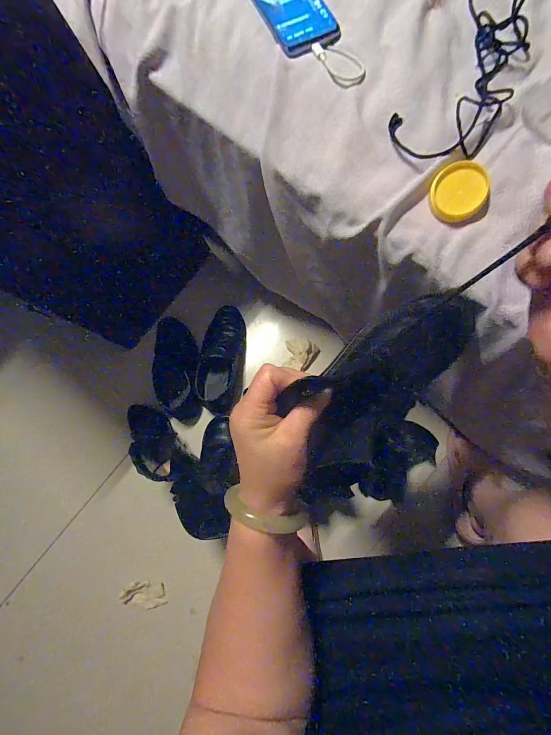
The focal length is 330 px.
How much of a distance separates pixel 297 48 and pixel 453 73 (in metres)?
0.180

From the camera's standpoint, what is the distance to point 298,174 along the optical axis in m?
0.425

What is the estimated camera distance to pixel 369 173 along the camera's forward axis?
1.294ft

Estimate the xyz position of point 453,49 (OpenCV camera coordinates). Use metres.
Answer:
(0.203, -0.359, 0.398)

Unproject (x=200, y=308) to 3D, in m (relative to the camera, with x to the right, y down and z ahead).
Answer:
(-0.188, -0.144, 0.847)

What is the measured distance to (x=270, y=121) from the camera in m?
0.425

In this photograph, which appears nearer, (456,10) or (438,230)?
(438,230)

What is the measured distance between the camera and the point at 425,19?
401mm

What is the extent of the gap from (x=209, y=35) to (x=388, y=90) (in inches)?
9.29

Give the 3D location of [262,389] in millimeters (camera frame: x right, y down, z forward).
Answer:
(-10, 17, 243)

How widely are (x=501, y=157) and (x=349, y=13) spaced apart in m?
0.258

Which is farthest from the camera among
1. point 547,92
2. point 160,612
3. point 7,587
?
point 160,612

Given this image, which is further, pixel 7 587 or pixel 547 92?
pixel 7 587

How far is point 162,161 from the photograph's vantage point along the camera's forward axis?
23.19 inches

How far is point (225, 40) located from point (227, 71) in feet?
0.109

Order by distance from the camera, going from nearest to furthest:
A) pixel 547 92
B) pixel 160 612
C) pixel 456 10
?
pixel 547 92 → pixel 456 10 → pixel 160 612

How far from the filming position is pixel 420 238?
0.374m

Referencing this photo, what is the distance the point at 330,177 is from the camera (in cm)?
41.2

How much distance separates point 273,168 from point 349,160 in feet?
0.314

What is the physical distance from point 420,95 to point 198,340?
63.8 centimetres

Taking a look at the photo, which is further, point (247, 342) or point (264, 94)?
point (247, 342)

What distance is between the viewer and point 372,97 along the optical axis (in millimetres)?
388

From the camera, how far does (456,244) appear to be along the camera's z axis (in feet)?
1.194
